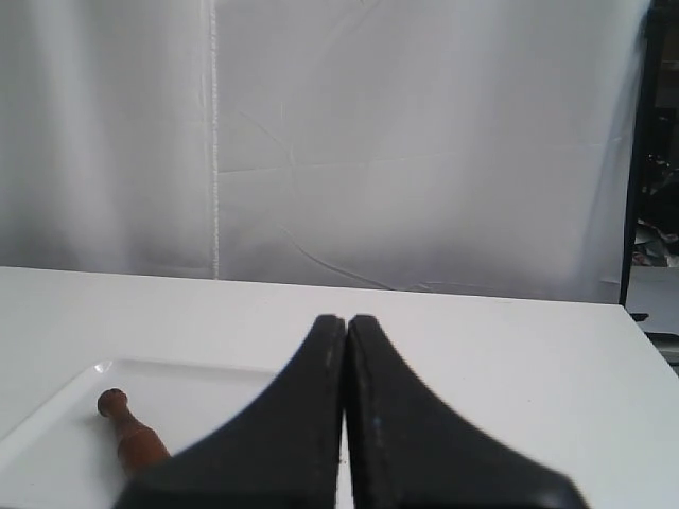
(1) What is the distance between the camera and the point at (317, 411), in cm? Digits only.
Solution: 7.5
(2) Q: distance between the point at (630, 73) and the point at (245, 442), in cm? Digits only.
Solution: 76.6
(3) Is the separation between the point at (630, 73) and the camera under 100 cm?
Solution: yes
